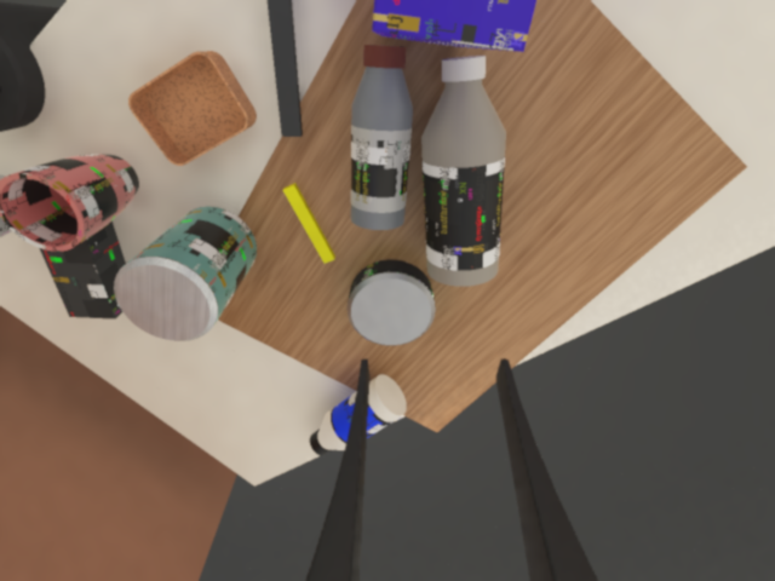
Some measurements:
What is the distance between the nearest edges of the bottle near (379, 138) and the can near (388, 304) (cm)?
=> 4.7
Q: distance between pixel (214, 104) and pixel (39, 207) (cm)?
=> 15.5
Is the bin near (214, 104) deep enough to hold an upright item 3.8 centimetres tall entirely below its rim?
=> No
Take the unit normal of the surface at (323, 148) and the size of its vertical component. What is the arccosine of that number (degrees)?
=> 0
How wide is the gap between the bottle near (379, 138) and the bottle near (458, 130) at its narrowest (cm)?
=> 0.8
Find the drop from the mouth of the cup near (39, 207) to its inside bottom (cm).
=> 8.7
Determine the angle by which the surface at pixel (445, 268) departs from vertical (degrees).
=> 54
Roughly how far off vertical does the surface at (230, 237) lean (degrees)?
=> 0
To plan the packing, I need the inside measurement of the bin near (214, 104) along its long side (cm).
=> 7.5
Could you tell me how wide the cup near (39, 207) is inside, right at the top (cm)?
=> 5.0
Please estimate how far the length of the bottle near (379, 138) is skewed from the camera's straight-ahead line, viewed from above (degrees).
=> 2
